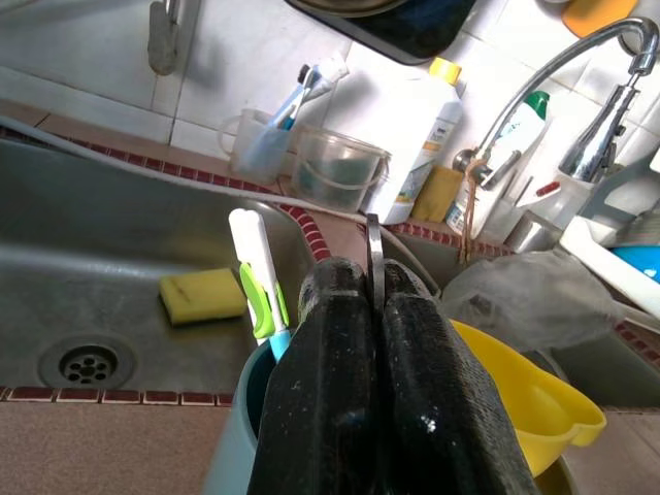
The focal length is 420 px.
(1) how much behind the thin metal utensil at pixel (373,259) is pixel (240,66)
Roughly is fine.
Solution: 17 inches
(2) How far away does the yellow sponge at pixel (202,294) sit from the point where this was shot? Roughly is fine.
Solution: 20 inches
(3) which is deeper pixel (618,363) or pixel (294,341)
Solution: pixel (618,363)
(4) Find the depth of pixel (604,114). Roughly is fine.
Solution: 19 inches
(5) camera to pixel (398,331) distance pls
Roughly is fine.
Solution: 3 inches
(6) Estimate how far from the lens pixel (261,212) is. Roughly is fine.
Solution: 21 inches
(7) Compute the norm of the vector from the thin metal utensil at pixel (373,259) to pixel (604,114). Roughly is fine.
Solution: 21 inches
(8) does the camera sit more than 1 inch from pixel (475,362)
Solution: yes
